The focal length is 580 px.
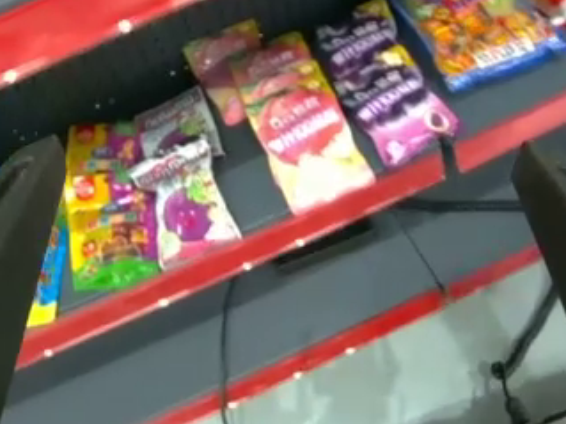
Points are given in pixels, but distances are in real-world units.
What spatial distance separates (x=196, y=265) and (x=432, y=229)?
1.827ft

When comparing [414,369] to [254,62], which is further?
[414,369]

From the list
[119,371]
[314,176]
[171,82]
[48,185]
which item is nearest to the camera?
[48,185]

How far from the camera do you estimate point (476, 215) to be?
1125mm

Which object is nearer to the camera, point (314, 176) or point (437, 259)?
point (314, 176)

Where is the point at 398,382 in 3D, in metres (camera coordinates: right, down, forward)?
(0.209, 0.309, 1.086)

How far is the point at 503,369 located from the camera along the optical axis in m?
1.079

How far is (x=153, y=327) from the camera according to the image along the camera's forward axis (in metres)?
1.092

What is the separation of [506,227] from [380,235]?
0.756ft

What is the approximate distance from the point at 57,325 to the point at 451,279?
0.691 metres

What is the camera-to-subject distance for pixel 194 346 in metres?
1.072

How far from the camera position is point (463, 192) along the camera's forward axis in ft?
3.746

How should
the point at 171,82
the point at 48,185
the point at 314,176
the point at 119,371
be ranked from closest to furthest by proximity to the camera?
the point at 48,185 → the point at 314,176 → the point at 171,82 → the point at 119,371

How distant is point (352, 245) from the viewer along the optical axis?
1120 mm

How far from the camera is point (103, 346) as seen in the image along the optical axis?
1088 millimetres

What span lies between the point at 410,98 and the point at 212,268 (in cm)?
33.5

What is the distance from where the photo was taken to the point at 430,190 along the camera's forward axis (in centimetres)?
114.8

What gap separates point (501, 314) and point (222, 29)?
73.0 centimetres

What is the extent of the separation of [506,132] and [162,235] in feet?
1.488

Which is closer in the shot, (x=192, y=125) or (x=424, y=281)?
(x=192, y=125)

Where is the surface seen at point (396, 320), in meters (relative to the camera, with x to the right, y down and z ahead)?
(0.206, 0.197, 1.083)

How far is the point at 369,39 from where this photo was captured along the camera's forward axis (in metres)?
0.814

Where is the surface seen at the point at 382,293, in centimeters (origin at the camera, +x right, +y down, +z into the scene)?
(18.1, 14.8, 108.1)
